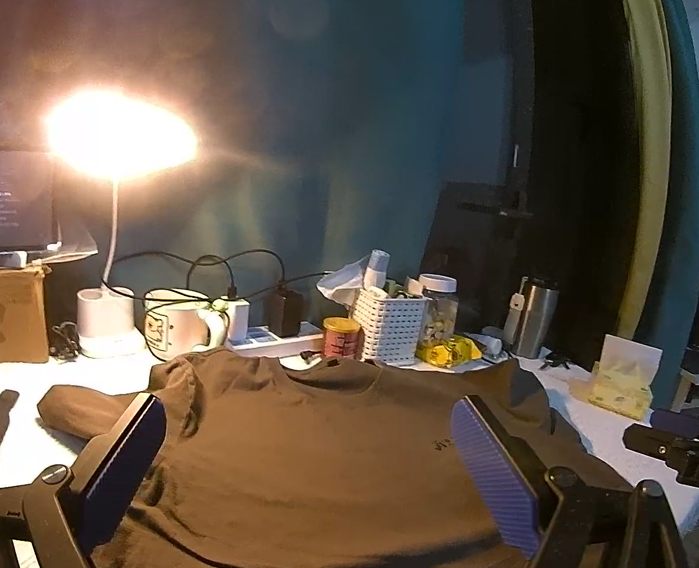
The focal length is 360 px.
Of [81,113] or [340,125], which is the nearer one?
[81,113]

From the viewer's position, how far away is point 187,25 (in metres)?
0.382

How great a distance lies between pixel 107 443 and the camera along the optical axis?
0.229 ft

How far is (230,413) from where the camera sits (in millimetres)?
367

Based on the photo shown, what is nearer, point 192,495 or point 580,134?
point 192,495

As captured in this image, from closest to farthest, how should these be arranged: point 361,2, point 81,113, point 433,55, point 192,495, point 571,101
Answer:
point 192,495 → point 81,113 → point 361,2 → point 433,55 → point 571,101

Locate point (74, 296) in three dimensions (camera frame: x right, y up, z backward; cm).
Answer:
(-41.2, -1.6, -43.4)

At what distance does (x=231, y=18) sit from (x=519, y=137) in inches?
26.39

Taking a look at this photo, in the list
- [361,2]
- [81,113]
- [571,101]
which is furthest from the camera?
[571,101]

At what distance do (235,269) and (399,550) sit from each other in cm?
44.1

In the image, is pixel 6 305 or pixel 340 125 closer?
pixel 6 305

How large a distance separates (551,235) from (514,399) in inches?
22.62

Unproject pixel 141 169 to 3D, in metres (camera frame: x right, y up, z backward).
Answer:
(-0.285, 0.165, -0.431)

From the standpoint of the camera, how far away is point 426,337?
595 millimetres

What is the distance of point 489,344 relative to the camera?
2.176 ft

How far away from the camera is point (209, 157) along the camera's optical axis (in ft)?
1.514

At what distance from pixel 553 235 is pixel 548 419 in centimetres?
60.9

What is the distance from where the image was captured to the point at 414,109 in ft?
1.690

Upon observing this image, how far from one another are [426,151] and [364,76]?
6.01 inches

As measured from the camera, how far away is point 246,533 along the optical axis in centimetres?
21.5

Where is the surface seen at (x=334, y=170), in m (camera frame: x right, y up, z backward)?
(-0.020, 0.172, -0.531)

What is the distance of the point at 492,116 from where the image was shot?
28.75 inches

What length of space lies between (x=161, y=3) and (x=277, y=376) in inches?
22.43
